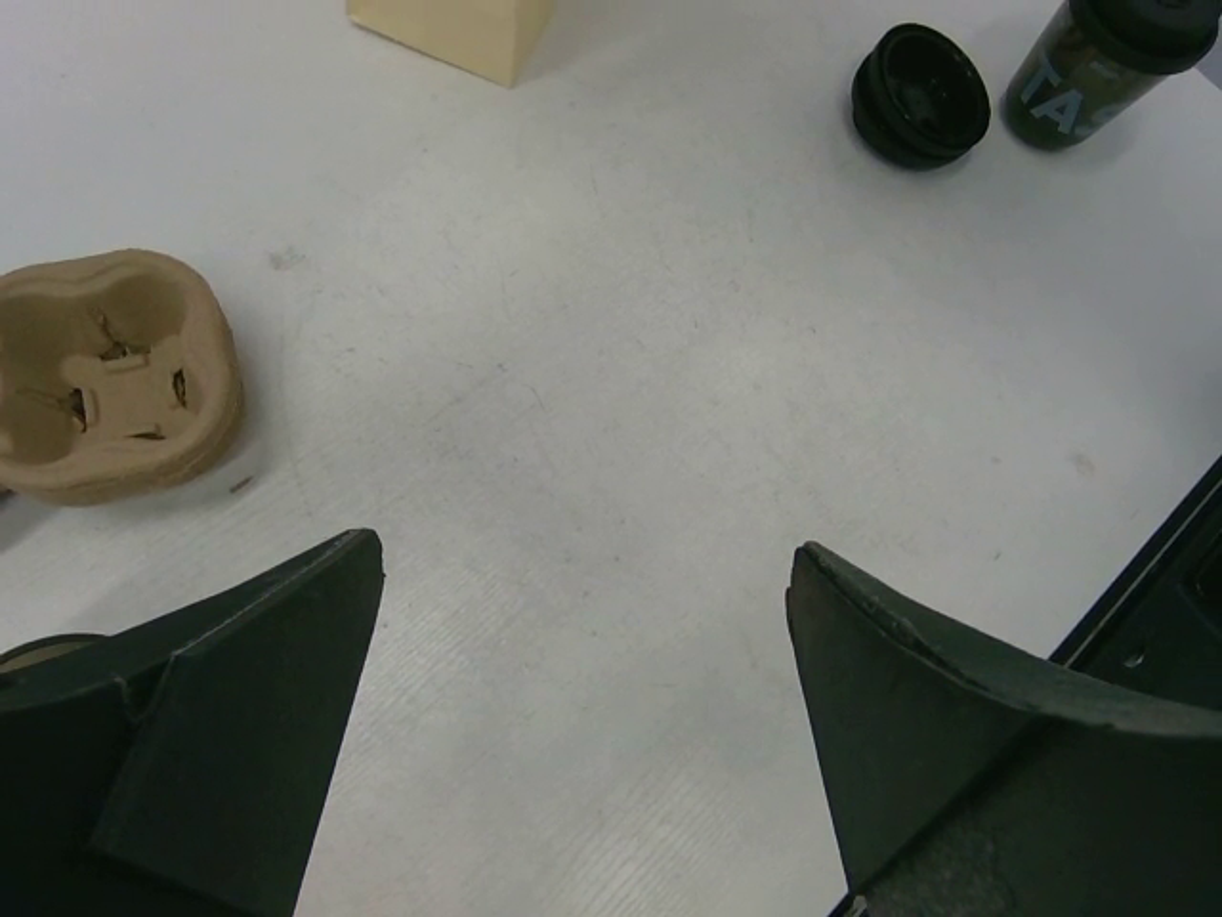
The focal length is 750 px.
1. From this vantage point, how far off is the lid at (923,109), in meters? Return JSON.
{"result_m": 0.483}
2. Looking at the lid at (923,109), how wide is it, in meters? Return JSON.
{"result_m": 0.085}
